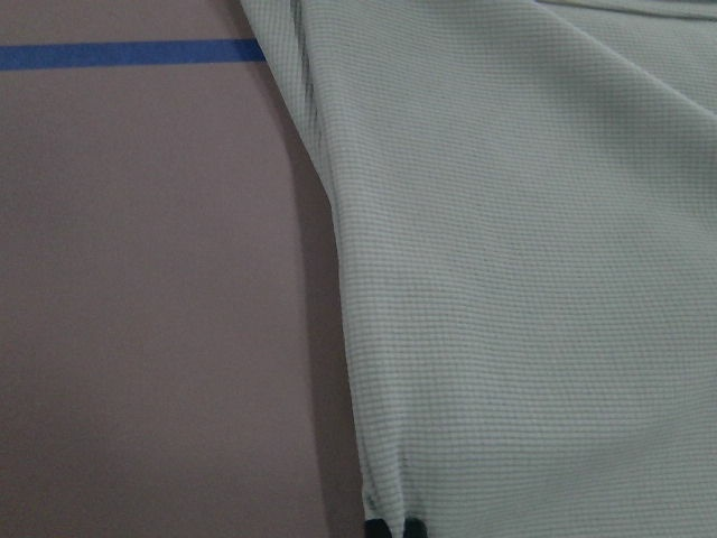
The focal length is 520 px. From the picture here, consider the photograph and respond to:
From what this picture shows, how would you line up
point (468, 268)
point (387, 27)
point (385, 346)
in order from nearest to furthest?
point (385, 346)
point (468, 268)
point (387, 27)

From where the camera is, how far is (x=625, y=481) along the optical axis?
0.591 feet

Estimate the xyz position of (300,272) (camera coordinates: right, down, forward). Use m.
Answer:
(-0.020, 0.000, 0.179)

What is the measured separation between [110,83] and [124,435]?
121 millimetres

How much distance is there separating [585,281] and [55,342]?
0.598 ft

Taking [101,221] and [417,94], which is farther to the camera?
[417,94]

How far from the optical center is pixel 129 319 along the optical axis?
0.166 meters

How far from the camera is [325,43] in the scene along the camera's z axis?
20.0 centimetres

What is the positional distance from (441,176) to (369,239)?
1.67 inches

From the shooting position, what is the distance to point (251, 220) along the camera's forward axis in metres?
0.181

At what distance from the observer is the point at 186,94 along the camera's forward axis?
0.620 ft

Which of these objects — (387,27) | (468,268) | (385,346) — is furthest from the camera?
(387,27)

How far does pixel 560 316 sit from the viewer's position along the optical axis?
0.190 m

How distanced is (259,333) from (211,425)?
0.032 meters

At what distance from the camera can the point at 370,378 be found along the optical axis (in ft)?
0.534

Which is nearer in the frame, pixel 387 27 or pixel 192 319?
pixel 192 319

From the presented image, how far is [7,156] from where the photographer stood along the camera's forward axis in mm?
173

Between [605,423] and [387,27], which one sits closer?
[605,423]

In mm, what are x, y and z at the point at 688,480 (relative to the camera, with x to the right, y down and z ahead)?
(116, 73, 182)

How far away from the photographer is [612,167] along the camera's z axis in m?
0.210

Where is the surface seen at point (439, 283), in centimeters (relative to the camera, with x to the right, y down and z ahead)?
(2.8, 0.4, 18.1)

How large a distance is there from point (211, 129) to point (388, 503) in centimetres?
13.9

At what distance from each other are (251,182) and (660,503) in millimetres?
181
